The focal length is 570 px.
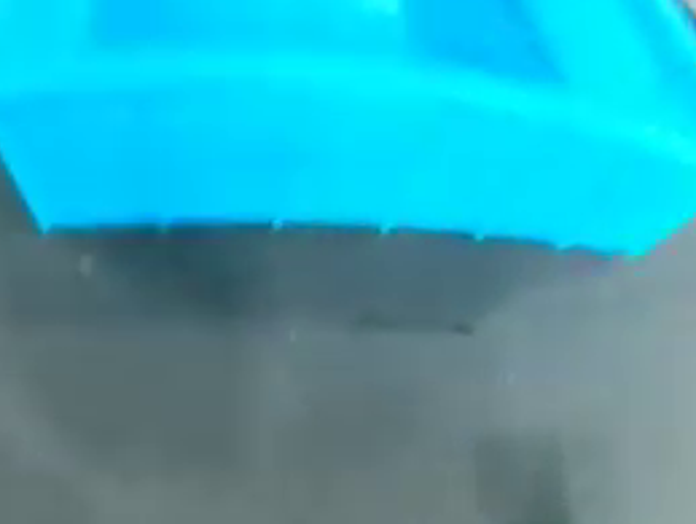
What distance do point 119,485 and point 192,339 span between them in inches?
1.78

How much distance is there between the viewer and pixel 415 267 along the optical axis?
18.2 cm

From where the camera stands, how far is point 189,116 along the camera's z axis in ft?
0.404

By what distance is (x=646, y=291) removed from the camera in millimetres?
209

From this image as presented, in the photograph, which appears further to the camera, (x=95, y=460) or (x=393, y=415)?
(x=393, y=415)

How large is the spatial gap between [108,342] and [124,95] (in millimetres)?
73

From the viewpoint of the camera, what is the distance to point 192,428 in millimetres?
143

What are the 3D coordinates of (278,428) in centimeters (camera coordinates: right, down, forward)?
(-1.9, 4.5, 14.9)

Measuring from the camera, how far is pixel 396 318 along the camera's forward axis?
0.173 metres

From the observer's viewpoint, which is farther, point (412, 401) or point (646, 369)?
point (646, 369)

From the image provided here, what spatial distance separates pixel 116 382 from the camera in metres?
0.142

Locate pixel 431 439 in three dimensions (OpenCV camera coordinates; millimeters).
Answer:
(26, 50, 159)

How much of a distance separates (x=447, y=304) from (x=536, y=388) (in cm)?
4.0

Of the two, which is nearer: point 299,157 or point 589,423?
point 299,157

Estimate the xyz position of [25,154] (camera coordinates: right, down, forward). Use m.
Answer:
(-0.077, -0.031, 0.124)

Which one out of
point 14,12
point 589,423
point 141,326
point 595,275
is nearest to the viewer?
point 14,12

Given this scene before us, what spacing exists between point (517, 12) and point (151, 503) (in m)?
0.271

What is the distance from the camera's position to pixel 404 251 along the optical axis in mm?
184

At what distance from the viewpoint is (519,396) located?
0.568 ft

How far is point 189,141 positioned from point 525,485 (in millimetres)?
137

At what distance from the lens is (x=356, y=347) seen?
16.5 cm

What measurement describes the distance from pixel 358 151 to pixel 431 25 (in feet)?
0.418

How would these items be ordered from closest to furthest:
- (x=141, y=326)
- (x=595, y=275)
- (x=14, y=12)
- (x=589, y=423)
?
(x=14, y=12)
(x=141, y=326)
(x=589, y=423)
(x=595, y=275)
